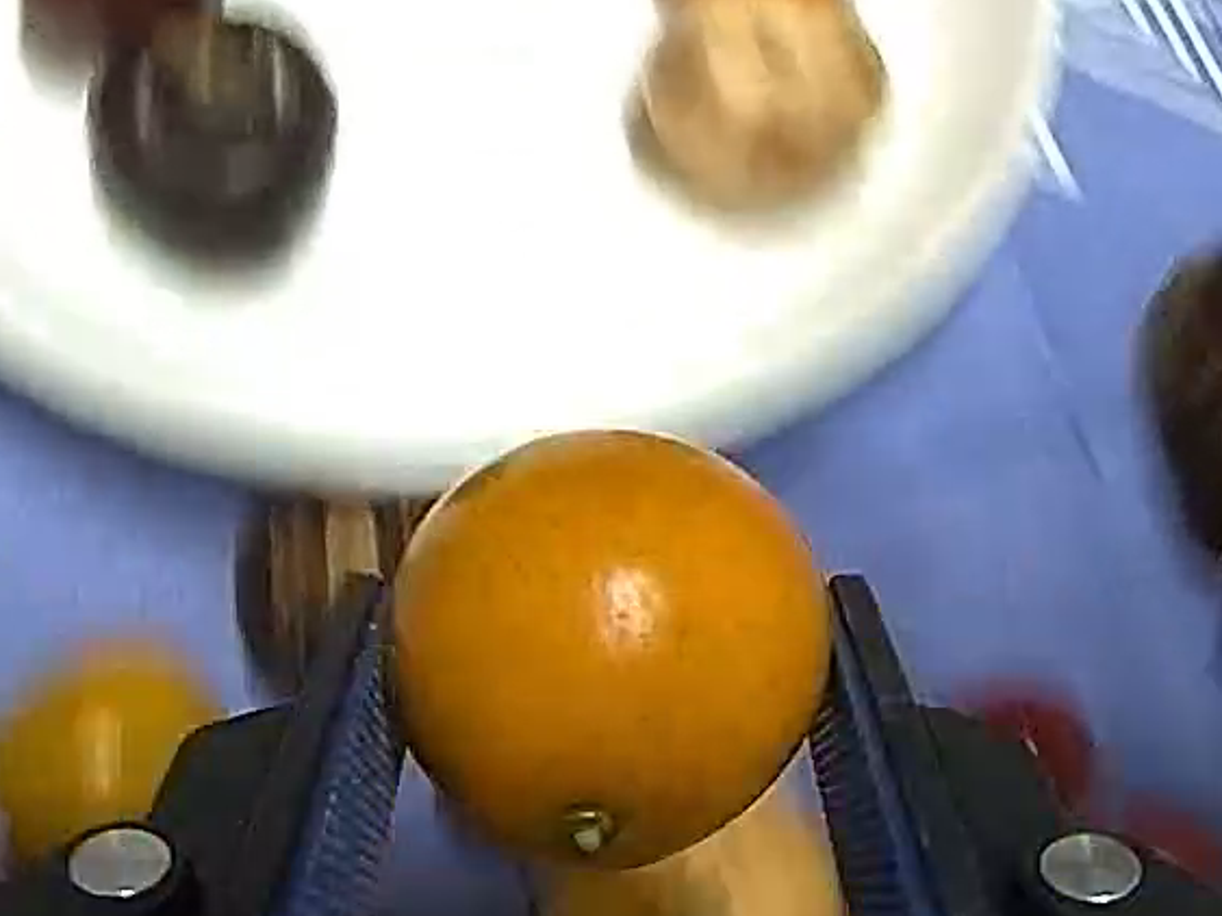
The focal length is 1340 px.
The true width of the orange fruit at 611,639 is 3.5 cm.
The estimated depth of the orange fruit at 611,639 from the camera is 9.2 cm.
